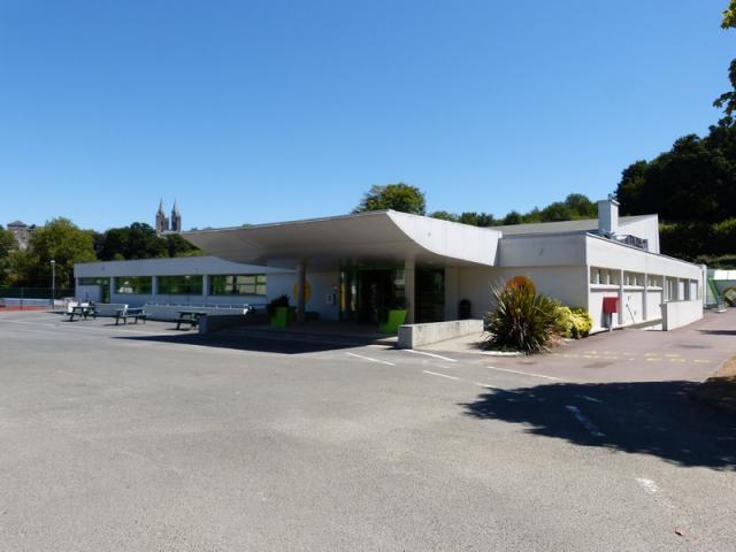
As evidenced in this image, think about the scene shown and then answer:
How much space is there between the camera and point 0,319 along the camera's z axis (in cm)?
3438

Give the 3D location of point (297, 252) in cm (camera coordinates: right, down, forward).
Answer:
(-268, -89, 2120)

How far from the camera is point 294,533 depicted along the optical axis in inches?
153

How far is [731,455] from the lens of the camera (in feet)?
19.4

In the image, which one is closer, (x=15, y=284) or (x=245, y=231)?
(x=245, y=231)

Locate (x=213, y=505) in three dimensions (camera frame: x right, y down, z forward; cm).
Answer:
(-120, 178, 435)

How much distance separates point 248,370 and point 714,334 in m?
18.3

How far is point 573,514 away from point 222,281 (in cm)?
3357

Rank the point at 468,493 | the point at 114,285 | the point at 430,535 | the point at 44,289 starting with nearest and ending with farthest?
the point at 430,535 < the point at 468,493 < the point at 114,285 < the point at 44,289

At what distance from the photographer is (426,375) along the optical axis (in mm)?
11594

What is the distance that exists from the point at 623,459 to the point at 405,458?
225 centimetres

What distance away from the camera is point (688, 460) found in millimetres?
5727

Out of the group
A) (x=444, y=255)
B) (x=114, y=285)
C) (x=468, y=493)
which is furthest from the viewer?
(x=114, y=285)

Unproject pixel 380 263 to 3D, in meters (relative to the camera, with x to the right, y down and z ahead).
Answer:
(0.51, -0.51, 23.73)

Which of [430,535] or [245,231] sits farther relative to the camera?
[245,231]

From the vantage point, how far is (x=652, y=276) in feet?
99.6

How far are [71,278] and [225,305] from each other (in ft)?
144

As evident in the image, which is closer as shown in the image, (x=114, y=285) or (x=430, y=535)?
(x=430, y=535)

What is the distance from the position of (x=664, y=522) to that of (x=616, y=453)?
1897 mm

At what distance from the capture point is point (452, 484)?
16.1 ft

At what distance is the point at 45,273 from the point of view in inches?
2635

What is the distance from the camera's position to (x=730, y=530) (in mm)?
4012

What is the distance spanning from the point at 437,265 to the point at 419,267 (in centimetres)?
157
